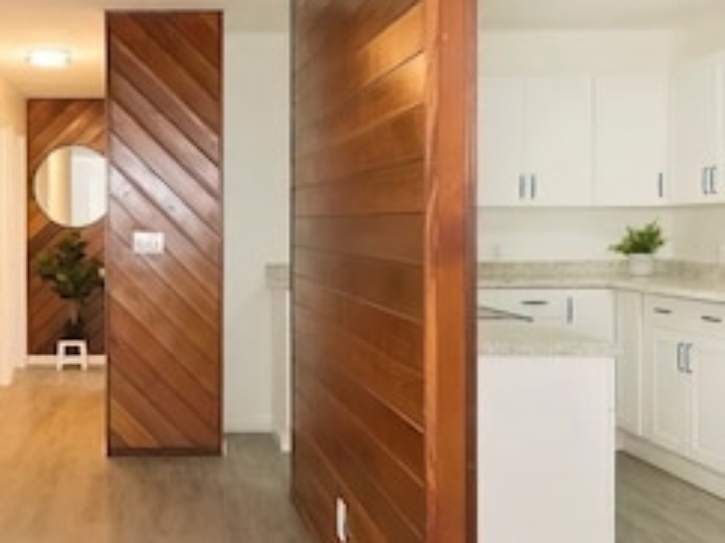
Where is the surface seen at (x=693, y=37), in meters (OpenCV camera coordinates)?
(1.96, -1.43, 6.54)

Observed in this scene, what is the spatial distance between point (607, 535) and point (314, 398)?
4.47 feet

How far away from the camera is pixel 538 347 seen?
3.26 meters

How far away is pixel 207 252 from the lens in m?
5.73

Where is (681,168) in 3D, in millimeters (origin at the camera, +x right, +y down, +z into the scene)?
(1810, -604, 6285)

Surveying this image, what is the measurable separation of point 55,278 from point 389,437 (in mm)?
6403

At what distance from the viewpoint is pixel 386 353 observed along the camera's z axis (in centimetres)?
303

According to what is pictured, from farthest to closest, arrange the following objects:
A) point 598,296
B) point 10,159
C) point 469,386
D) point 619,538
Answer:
point 10,159
point 598,296
point 619,538
point 469,386

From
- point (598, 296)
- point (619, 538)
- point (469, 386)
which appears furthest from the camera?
point (598, 296)

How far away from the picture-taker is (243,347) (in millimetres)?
6386

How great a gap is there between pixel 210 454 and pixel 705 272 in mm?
3120

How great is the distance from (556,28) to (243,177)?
2.15 meters

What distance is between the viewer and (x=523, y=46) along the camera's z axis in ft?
21.9

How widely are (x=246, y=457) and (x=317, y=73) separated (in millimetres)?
2526

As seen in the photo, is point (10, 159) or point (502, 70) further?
point (10, 159)

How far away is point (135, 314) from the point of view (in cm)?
565

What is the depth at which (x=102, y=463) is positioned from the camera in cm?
546

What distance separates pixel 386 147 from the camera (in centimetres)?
302

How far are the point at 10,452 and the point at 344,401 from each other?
289cm

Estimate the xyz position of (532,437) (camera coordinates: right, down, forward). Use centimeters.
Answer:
(51, 52, 330)

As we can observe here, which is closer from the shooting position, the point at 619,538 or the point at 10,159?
the point at 619,538

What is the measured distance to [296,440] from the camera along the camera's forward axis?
475cm

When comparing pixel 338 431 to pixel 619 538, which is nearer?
pixel 338 431
